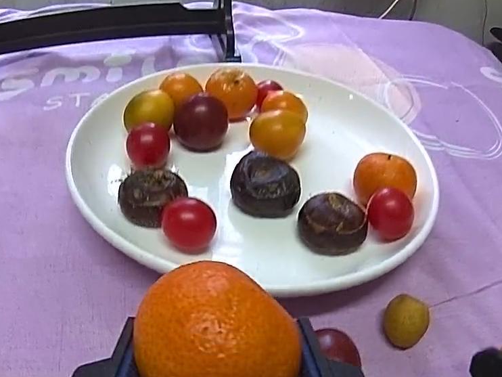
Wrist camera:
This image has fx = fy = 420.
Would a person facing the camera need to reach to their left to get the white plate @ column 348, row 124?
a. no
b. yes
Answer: b
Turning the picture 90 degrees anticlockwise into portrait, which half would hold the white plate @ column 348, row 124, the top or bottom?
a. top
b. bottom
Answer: a
